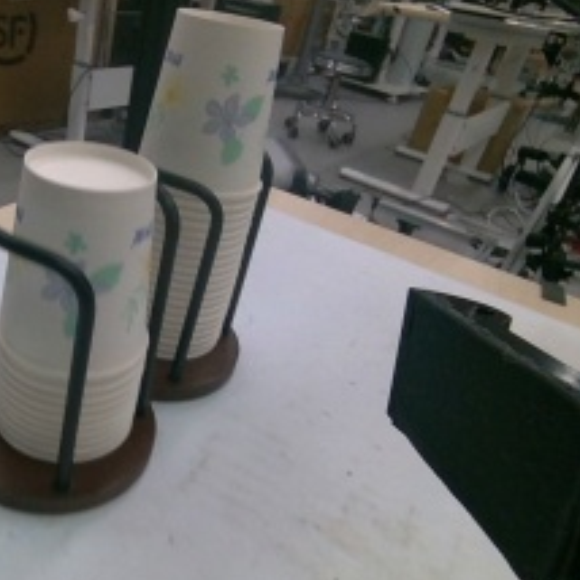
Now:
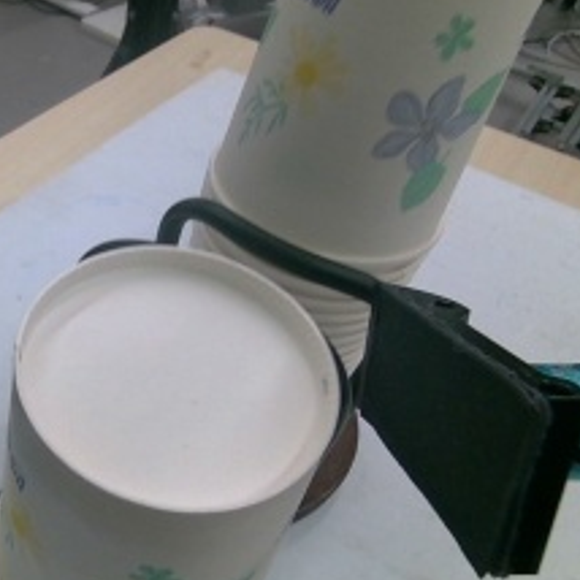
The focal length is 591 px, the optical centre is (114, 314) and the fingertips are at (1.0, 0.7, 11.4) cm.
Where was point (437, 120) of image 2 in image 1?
[230, 115]
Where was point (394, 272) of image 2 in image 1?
[228, 205]
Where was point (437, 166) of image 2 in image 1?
[237, 142]
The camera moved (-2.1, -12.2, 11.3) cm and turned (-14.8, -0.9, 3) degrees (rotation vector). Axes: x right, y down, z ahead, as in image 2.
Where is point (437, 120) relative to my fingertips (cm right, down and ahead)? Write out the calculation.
In image 1: (230, 115)
Lens distortion: small
With the camera's turn undone = (230, 115) rotated by (14.8, 0.9, -3) degrees = (240, -84)
Disparity in y = -84 − 120 = -204 px
Pixels from centre = -84 − 314 = -398 px
Depth = (focal length × move down − pixels from centre × move ahead) ÷ disparity = (591 × (-12.2) − (-398) × 11.3) ÷ (-204) = (-7210.2 − (-4497.4)) ÷ (-204) = -2712.8 ÷ (-204) = 13.3 cm
Right of the camera = (x − centre x) × depth ÷ focal length = (437 − 114) × 13.3 ÷ 591 = 7.3 cm
Down from the camera = (y − centre y) × depth ÷ focal length = (120 − 314) × 13.3 ÷ 591 = -4.4 cm
Offset = (right, down, depth) − fingertips = (7.3, -4.4, 13.3) − (1.0, 0.7, 11.4) = (6.3, -5.1, 1.9) cm
Between the fingers? no
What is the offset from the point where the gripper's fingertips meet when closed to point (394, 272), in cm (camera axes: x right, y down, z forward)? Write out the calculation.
In image 1: (228, 205)
Lens distortion: small
With the camera's turn undone = (228, 205) rotated by (14.8, 0.9, -3) degrees = (238, 28)
Disparity in y = 28 − 272 = -244 px
Pixels from centre = 28 − 314 = -286 px
Depth = (focal length × move down − pixels from centre × move ahead) ÷ disparity = (591 × (-12.2) − (-286) × 11.3) ÷ (-244) = (-7210.2 − (-3231.8)) ÷ (-244) = -3978.4 ÷ (-244) = 16.3 cm
Right of the camera = (x − centre x) × depth ÷ focal length = (394 − 114) × 16.3 ÷ 591 = 7.7 cm
Down from the camera = (y − centre y) × depth ÷ focal length = (272 − 314) × 16.3 ÷ 591 = -1.2 cm
Offset = (right, down, depth) − fingertips = (7.7, -1.2, 16.3) − (1.0, 0.7, 11.4) = (6.7, -1.9, 4.9) cm
Between the fingers? no
